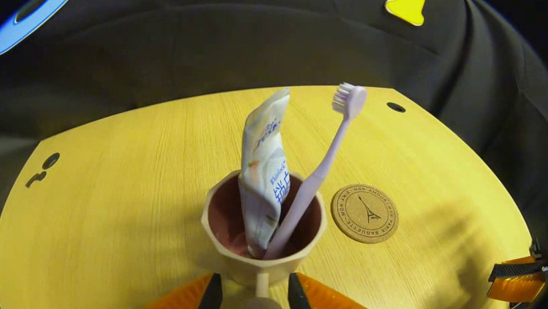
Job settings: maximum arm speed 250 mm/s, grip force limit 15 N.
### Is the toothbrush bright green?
No, it's pale lilac-pink.

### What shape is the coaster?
Round.

### Find the depth of the point at column 171, row 285.
15.2 centimetres.

### The point at column 412, row 263 to the coaster near column 364, row 213, how far?
9.7 centimetres.

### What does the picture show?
A gripper is at a cup holding a toothbrush and a white tube, on a light wooden table with a round coaster beside it and black cloth behind.

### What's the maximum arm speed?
The maximum arm speed is 250 mm/s.

